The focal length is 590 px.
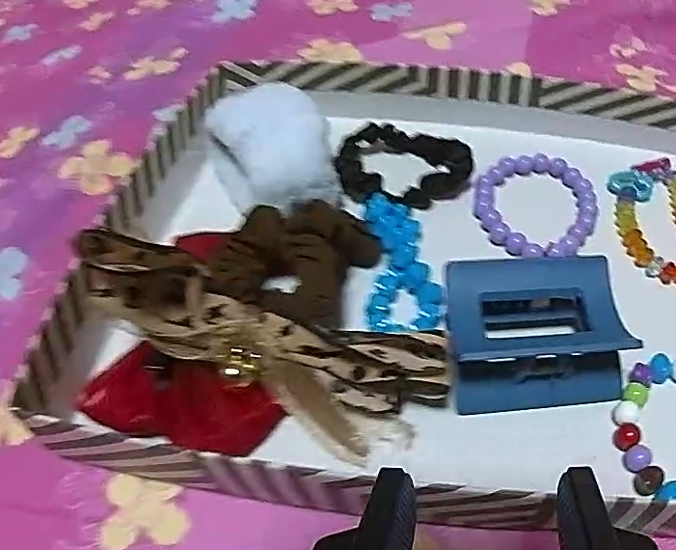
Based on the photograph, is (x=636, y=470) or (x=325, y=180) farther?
(x=325, y=180)

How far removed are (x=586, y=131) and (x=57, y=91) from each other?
0.393m

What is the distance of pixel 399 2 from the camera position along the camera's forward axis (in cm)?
46.6

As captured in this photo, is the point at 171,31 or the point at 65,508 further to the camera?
the point at 171,31

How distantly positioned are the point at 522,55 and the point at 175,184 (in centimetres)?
24.0

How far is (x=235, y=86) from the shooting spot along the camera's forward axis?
0.334 m

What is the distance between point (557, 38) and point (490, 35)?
0.049 metres

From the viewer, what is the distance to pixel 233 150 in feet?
0.894

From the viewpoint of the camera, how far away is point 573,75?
360 millimetres

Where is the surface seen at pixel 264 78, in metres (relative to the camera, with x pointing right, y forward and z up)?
(-0.046, 0.328, 0.111)

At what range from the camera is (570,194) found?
0.902ft

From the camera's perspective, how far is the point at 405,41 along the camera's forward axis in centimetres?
37.8

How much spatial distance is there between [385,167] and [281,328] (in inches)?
5.00

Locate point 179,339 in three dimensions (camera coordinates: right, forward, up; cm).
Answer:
(-5.8, 20.8, -2.2)

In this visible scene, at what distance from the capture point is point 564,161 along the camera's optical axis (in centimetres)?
28.1

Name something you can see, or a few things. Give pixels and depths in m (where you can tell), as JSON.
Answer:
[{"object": "black scrunchie", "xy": [402, 163], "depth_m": 0.302}, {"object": "amber bead bracelet", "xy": [667, 235]}, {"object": "blue bead strand", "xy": [397, 264]}, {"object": "leopard ribbon bow", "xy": [257, 332], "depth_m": 0.207}, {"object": "brown scrunchie", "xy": [286, 255], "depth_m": 0.224}, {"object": "purple bead bracelet", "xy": [537, 206]}]

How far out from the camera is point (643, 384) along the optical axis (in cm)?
19.7

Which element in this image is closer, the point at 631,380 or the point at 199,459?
the point at 199,459
